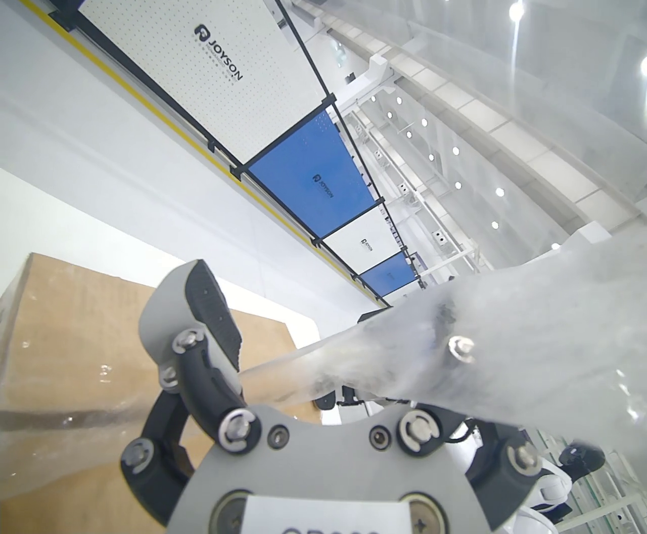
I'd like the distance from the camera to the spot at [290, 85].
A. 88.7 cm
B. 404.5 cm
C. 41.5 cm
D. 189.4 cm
D

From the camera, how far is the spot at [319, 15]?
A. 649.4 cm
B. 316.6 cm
A

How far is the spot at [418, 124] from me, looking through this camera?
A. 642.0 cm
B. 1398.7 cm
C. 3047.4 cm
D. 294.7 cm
A

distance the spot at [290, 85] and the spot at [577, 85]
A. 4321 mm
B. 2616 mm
A

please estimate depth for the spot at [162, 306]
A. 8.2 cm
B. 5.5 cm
A

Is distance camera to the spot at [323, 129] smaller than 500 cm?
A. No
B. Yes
B

